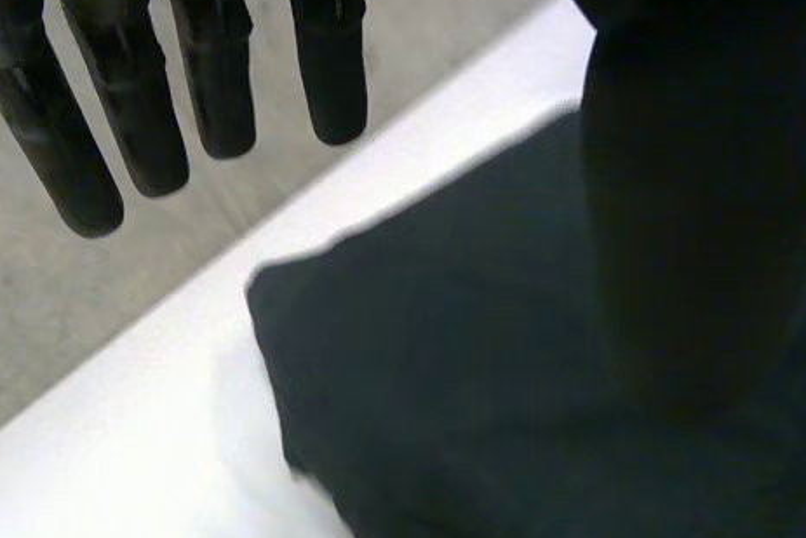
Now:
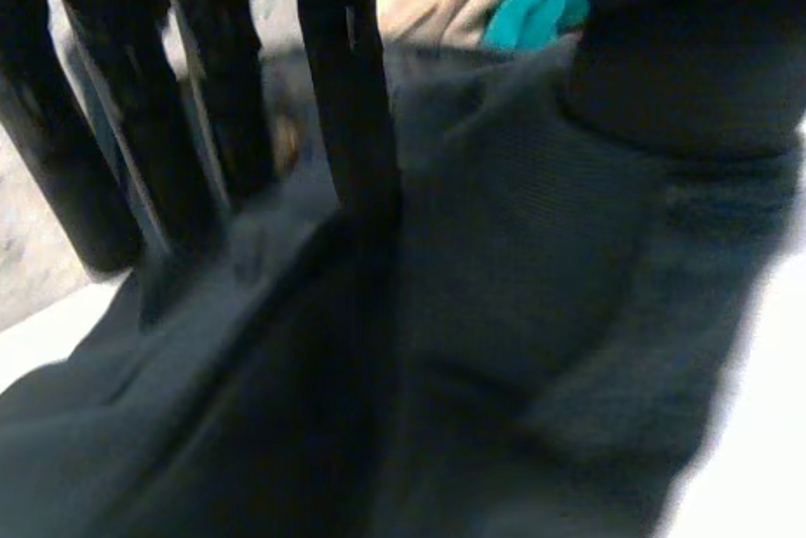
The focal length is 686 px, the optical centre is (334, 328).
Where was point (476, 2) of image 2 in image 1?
out of view
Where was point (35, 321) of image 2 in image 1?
[399, 125]
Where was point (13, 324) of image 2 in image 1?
[373, 133]
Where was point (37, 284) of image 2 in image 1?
[390, 91]
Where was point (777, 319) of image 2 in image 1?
out of view
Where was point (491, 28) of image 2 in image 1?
out of view
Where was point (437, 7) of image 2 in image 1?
out of view
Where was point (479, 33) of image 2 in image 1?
out of view
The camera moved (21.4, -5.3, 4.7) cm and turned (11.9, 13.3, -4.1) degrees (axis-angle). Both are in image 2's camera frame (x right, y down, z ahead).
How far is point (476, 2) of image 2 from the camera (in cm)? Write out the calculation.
Same point in image 1: out of view, so can't triangulate
Depth ~ 45.2 cm
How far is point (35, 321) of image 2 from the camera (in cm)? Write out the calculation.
Same point in image 1: (399, 125)
Lens distortion: small
Corrected for the turn = (399, 125) rotated by (-11.9, -13.3, 4.1) degrees = (248, 272)
Shift in x = 248 - 35 = 213 px
Pixels from centre = 248 - 334 = -86 px
Depth = (focal length * move right - pixels from centre * move ahead) / shift = (686 * 21.4 - (-86) * 4.7) / 213 = (14680.4 - (-404.2)) / 213 = 15084.6 / 213 = 70.8 cm
